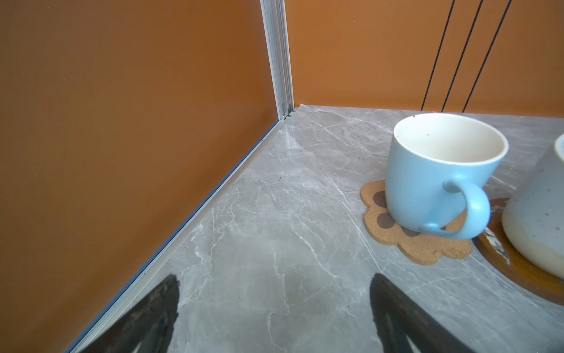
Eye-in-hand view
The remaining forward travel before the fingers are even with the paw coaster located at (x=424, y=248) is 9.5cm.
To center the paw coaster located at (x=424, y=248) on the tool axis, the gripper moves 16.5cm right and 7.7cm down.
